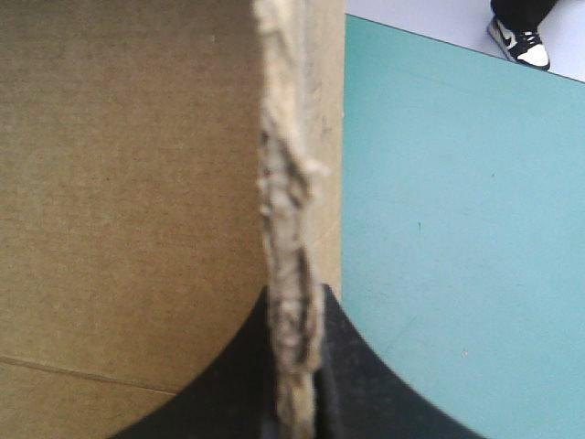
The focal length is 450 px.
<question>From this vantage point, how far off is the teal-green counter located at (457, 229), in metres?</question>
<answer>0.430 m</answer>
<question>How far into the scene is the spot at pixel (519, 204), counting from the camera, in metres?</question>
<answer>0.434 m</answer>
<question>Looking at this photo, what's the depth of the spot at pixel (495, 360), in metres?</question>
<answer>0.383 m</answer>
